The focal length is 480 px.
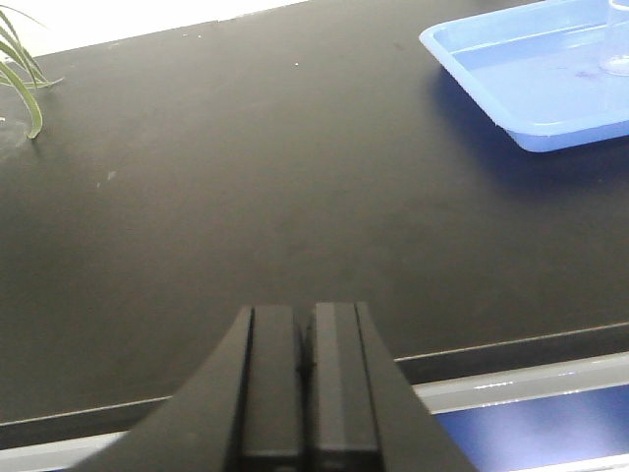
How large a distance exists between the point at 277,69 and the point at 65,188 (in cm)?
27.9

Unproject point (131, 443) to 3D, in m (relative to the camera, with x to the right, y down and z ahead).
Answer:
(-0.023, 0.031, 0.067)

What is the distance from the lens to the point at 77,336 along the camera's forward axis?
0.985ft

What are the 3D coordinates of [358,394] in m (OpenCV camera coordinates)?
(0.009, 0.030, 0.082)

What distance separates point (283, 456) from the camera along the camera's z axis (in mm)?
73

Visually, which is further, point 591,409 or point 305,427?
point 591,409

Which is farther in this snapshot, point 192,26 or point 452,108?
point 192,26

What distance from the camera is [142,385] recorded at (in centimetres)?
26.3

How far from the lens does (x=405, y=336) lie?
0.840 feet

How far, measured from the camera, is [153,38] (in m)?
0.780

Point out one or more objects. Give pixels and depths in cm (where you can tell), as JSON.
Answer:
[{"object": "beaker", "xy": [618, 44]}, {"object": "blue tray", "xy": [521, 88], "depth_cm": 44.3}]

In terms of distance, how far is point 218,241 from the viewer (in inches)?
13.68

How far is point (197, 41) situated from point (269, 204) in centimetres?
46.1

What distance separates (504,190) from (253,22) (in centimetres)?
55.9

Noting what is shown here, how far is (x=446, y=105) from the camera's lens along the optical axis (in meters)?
0.440

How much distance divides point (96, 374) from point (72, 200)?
8.22 inches

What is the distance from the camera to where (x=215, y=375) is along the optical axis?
8.5cm

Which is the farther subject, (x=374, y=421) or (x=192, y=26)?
(x=192, y=26)
